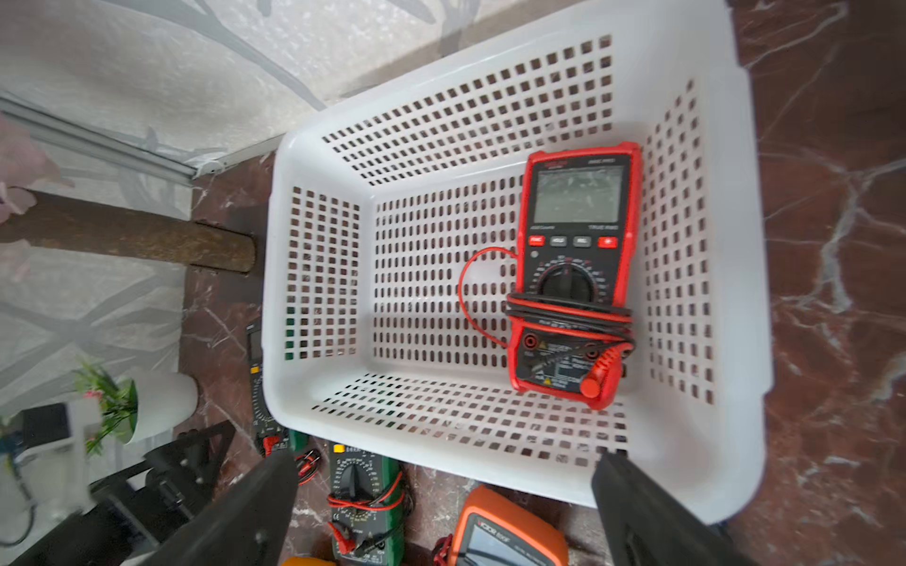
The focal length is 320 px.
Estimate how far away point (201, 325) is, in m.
0.551
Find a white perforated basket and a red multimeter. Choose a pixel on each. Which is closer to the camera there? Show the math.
White perforated basket: at (398, 175), depth ≈ 34.7 cm
Red multimeter: at (571, 340), depth ≈ 21.5 cm
Comparison: 21.5 < 34.7
Closer to the camera: red multimeter
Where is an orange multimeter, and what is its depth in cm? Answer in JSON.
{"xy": [501, 535], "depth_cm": 23.9}
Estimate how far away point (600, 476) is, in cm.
9.4
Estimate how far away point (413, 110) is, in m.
0.268
